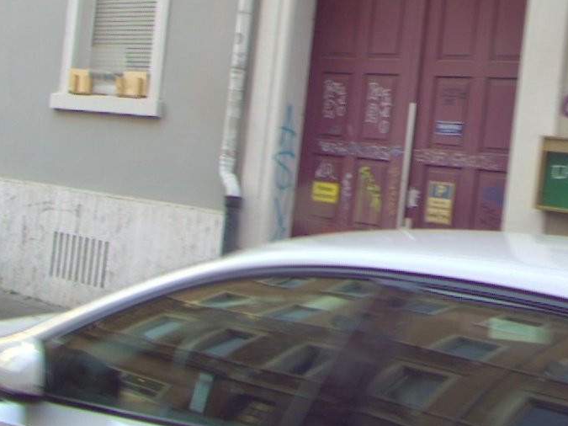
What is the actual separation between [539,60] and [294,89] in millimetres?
2139

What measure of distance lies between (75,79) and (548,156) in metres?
4.78

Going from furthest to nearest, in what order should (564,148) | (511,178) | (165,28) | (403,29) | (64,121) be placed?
(64,121)
(165,28)
(403,29)
(511,178)
(564,148)

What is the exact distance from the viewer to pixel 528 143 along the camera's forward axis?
5.27 m

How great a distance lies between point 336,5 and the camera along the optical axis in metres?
6.76

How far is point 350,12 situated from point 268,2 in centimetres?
66

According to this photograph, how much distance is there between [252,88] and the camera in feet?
22.3

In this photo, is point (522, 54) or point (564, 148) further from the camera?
point (522, 54)

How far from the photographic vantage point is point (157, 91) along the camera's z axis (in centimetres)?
755

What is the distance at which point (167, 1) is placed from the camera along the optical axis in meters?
7.51

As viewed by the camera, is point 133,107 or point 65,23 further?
point 65,23

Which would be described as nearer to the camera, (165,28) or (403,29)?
(403,29)

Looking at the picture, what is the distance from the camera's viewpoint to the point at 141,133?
7636 mm

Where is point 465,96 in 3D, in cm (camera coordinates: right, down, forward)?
(133, -82, 594)

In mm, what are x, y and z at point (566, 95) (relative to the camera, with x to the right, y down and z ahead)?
(1812, -727, 5131)

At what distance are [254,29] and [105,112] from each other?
72.0 inches

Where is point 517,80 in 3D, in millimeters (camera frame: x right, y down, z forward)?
(1645, -899, 5660)

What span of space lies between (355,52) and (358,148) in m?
0.75

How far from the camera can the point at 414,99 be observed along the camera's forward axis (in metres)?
6.22

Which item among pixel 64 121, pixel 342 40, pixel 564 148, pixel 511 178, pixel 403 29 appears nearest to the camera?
pixel 564 148

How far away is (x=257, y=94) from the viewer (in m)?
6.75

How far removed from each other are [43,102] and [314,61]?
3086 mm

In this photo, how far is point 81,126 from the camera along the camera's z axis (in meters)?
8.14
